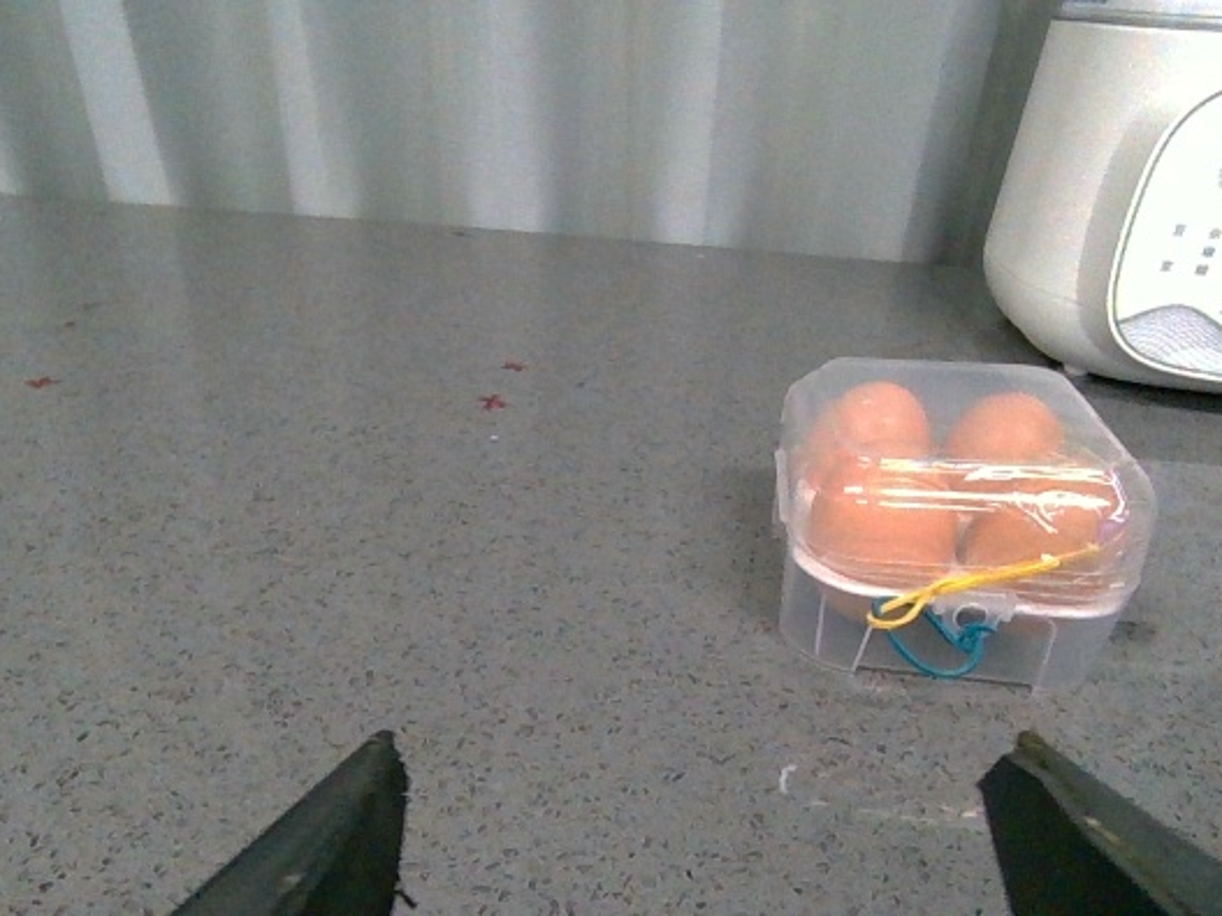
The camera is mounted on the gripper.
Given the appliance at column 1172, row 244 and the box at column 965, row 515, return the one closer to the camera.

box

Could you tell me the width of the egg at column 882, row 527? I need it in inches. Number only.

1.6

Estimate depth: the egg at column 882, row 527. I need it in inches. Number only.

10.0

